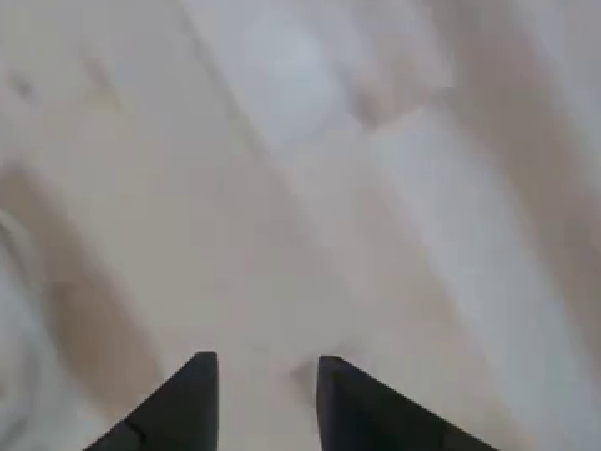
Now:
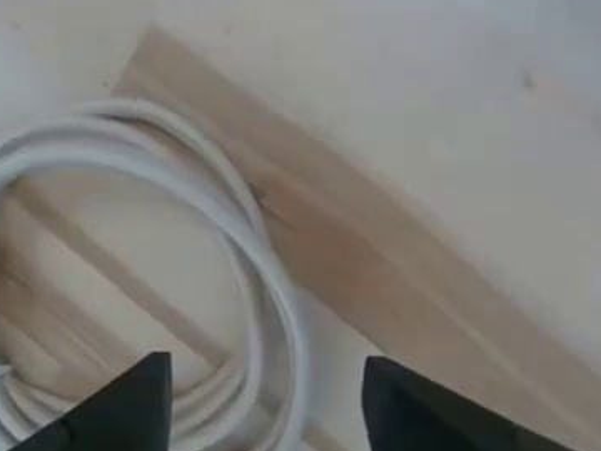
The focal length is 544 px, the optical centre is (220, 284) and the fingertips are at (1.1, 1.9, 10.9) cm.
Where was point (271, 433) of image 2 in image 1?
[9, 447]
